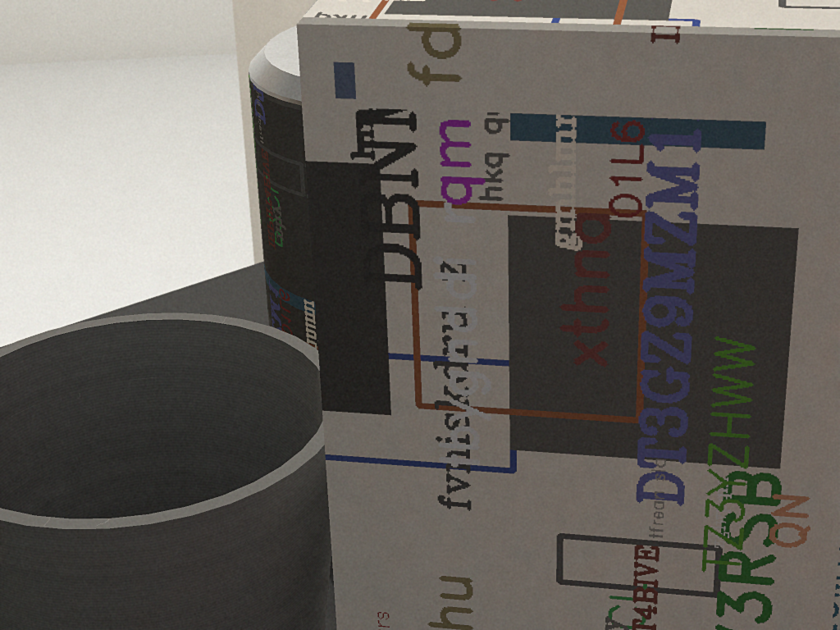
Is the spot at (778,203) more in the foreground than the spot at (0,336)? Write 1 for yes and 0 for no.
1
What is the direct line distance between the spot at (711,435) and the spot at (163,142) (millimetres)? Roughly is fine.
Around 2917 millimetres.
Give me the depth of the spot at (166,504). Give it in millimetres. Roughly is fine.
About 348 millimetres.
